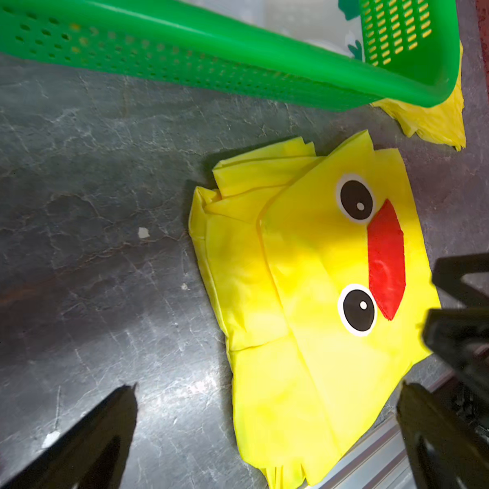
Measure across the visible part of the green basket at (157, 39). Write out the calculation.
Real span ≈ 31.9 cm
Opposite edges: (14, 55), (459, 55)
Span in pixels = 459 − 14 = 445 px
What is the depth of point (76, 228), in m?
0.16
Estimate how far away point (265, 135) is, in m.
0.25
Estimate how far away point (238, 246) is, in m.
0.19
